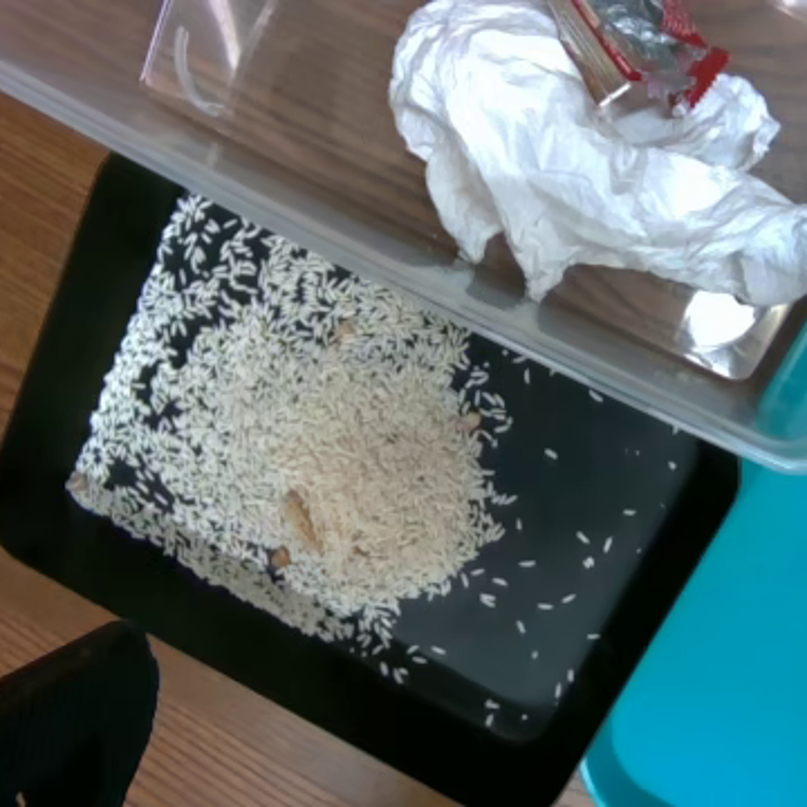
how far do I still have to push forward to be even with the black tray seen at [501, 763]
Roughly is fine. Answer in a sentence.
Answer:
Moving straight along its axis, the tool tip reaches the level of the black tray seen at [501, 763] after 0.15 m.
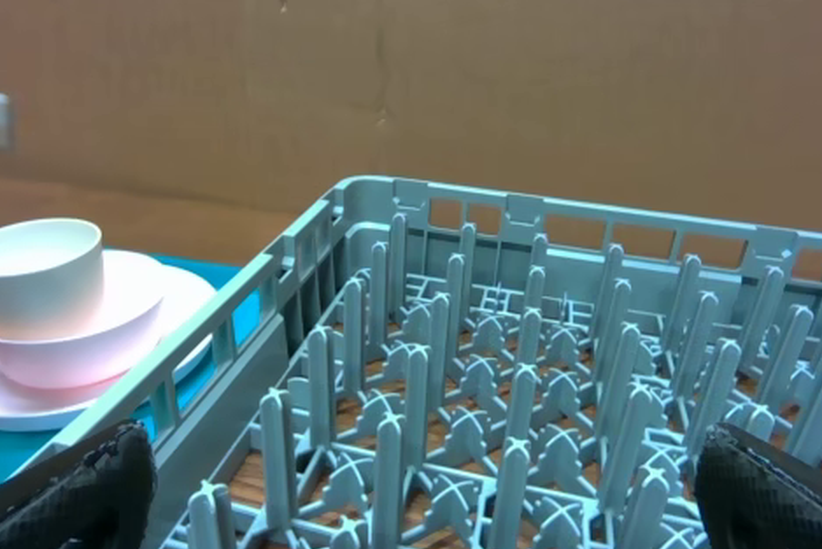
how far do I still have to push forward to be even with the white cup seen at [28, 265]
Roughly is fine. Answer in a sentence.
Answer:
Moving straight along its axis, the tool tip reaches the level of the white cup seen at [28, 265] after 0.22 m.
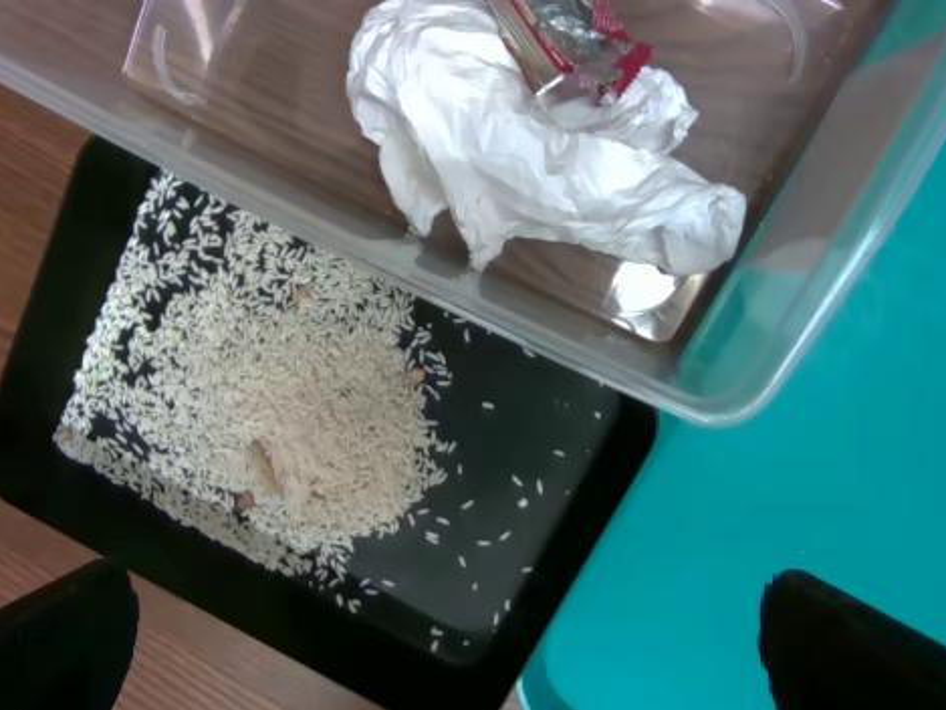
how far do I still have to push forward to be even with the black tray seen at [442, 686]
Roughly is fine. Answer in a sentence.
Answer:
Moving straight along its axis, the tool tip reaches the level of the black tray seen at [442, 686] after 0.15 m.
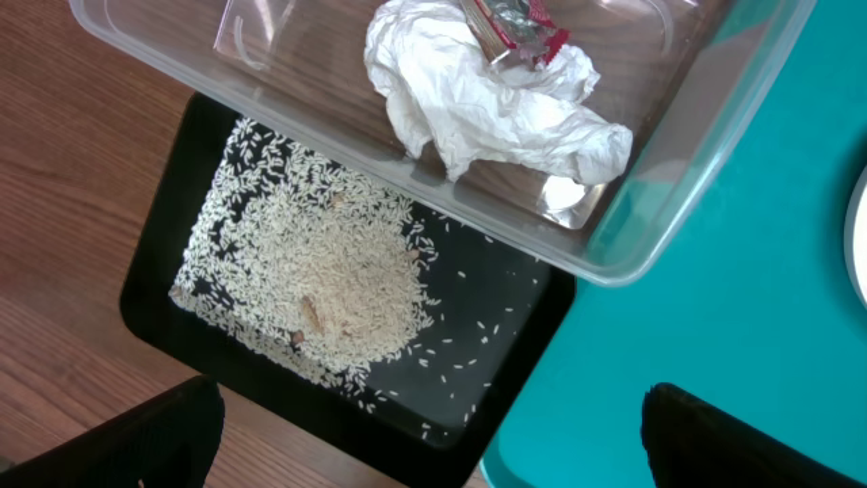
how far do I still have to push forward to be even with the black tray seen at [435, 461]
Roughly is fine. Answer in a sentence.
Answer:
Moving straight along its axis, the tool tip reaches the level of the black tray seen at [435, 461] after 0.15 m.
